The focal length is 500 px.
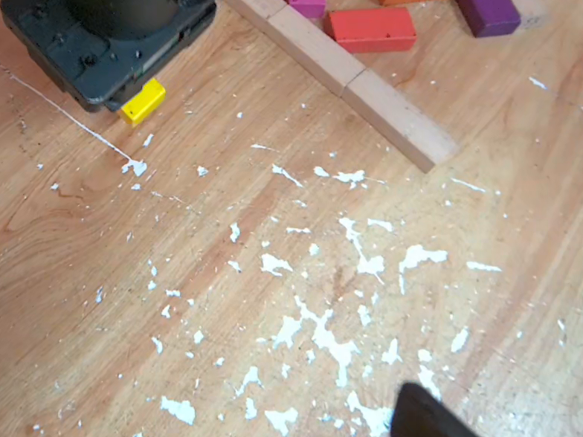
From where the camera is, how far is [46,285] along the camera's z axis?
291 mm

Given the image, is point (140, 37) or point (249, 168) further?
point (249, 168)

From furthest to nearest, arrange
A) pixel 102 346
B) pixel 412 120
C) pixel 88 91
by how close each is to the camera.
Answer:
pixel 412 120
pixel 102 346
pixel 88 91

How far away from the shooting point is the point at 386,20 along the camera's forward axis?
1.316 feet

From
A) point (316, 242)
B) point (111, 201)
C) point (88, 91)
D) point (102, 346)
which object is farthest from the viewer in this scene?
point (316, 242)

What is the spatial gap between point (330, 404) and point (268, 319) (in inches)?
2.02

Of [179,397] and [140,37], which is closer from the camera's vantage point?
[140,37]

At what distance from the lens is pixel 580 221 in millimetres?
392

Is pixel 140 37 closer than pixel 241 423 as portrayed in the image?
Yes

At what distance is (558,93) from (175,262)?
0.30 metres

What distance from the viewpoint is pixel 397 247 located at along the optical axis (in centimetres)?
35.6

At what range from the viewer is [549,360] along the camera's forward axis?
35.4 centimetres

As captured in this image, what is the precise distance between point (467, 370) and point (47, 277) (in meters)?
0.25

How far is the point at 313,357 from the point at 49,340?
153 millimetres

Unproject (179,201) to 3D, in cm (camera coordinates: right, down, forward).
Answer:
(-7.4, -1.0, 33.0)

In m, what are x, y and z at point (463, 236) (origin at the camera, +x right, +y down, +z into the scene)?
(0.101, 0.007, 0.369)

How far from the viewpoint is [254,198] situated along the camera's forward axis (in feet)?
1.13

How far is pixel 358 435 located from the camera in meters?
0.31

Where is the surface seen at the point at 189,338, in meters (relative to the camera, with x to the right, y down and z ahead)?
(-0.061, 0.066, 0.305)

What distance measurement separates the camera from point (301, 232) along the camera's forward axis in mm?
344

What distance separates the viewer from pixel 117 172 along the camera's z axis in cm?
32.5

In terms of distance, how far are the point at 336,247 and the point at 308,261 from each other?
0.067 ft

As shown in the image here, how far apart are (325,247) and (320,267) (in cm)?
1.3
